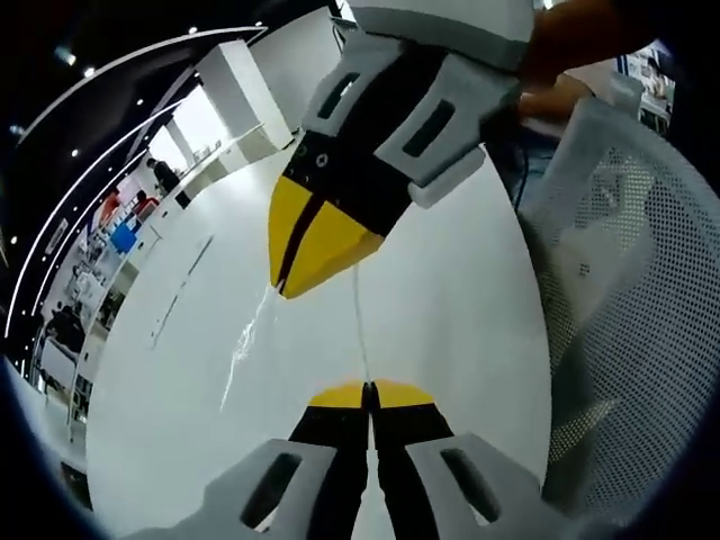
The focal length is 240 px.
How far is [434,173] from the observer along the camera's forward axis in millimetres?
72

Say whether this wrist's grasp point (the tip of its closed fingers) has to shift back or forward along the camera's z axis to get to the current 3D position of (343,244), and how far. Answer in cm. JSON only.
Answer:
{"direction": "back", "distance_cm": 3.9}

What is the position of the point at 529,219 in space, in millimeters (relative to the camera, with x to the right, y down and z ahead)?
(180, -57, 213)

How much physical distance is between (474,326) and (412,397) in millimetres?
110

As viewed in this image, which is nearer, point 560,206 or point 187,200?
point 560,206

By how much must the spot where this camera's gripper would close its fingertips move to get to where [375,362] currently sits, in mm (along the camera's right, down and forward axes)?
(10, 23, 59)

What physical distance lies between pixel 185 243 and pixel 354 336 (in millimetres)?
653

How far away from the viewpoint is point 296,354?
0.21m

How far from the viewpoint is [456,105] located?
62 millimetres

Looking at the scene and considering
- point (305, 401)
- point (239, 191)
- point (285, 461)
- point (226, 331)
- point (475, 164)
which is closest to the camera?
point (285, 461)

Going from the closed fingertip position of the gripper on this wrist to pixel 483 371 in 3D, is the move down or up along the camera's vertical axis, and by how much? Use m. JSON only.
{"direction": "down", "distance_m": 0.023}

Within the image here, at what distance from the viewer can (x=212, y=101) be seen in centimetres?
293.3

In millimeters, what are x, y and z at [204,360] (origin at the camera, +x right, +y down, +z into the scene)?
(-212, 117, 244)

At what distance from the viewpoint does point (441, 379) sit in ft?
0.52

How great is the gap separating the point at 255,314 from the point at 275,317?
3.4 cm

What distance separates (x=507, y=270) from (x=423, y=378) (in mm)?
124

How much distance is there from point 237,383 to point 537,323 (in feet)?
0.96

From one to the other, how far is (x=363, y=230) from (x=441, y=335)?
0.13 m

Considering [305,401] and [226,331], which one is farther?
[226,331]

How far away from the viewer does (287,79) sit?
3.36 metres

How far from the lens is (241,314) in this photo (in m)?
0.27

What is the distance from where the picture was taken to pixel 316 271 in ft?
0.30

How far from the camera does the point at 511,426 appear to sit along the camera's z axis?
11.5cm

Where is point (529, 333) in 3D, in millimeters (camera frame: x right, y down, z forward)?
(129, 49, 151)

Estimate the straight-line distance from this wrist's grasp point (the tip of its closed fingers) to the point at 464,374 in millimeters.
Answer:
84

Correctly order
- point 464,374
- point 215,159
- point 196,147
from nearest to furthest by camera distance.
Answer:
point 464,374 → point 215,159 → point 196,147
